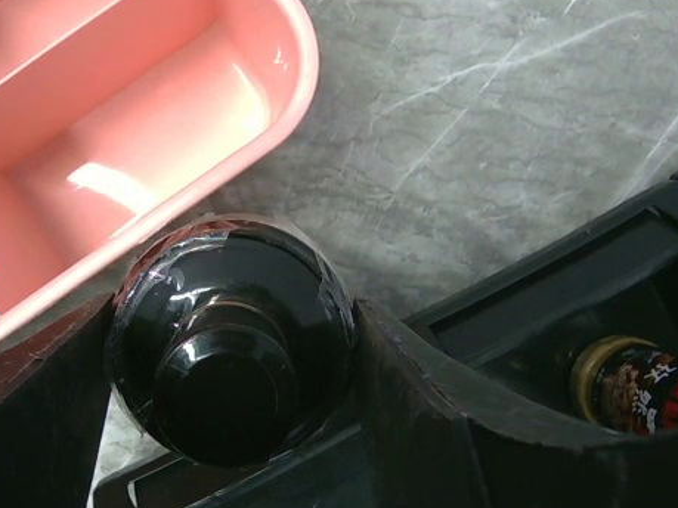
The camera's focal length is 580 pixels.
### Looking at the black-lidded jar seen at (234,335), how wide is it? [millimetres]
Close to 55mm.

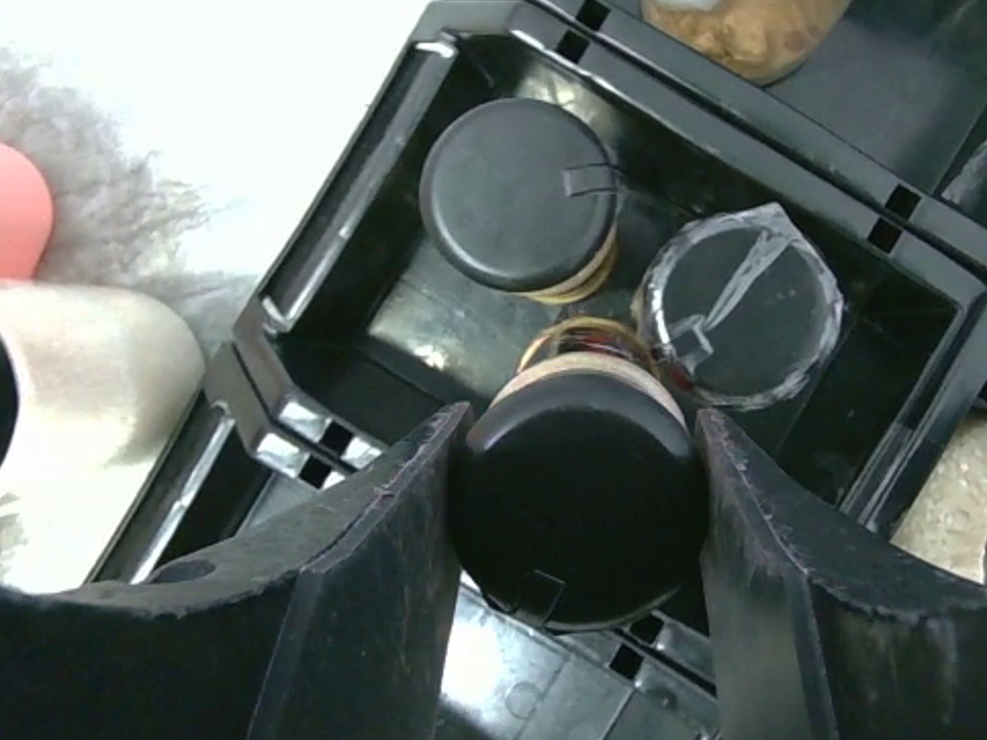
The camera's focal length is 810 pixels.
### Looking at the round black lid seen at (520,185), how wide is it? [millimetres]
Close to 40mm.

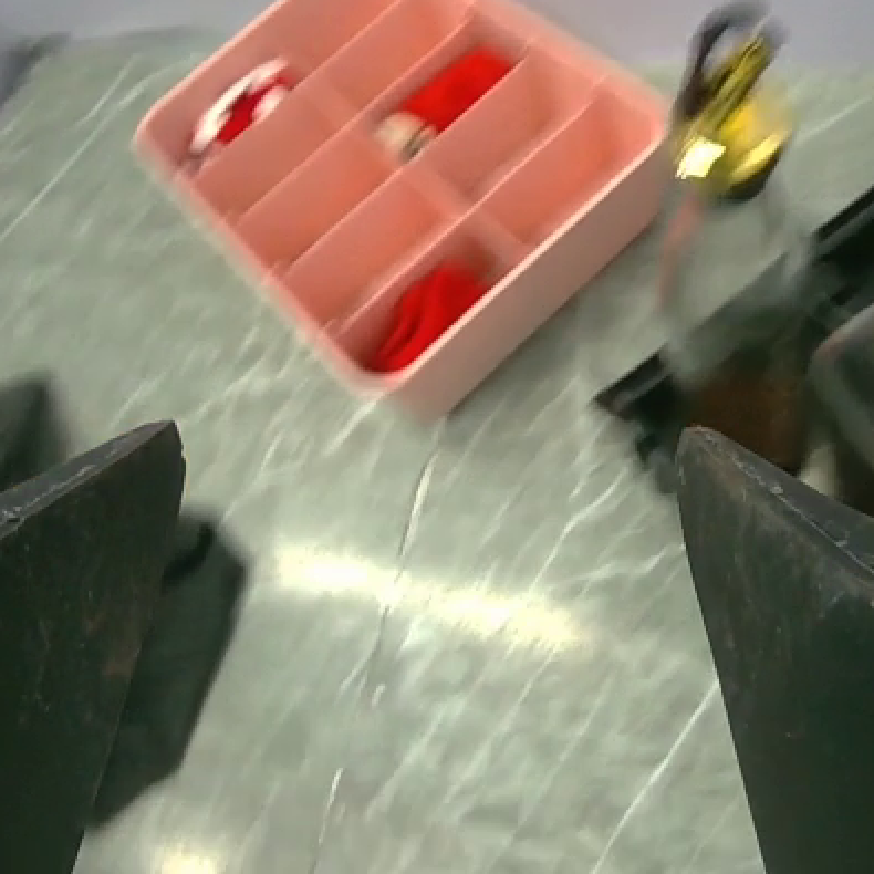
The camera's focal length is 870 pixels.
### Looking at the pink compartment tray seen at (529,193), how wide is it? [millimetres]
Close to 238mm.

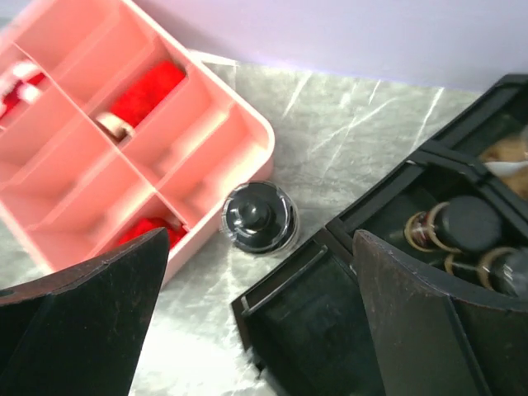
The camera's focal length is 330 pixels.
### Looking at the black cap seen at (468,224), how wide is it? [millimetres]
Close to 41mm.

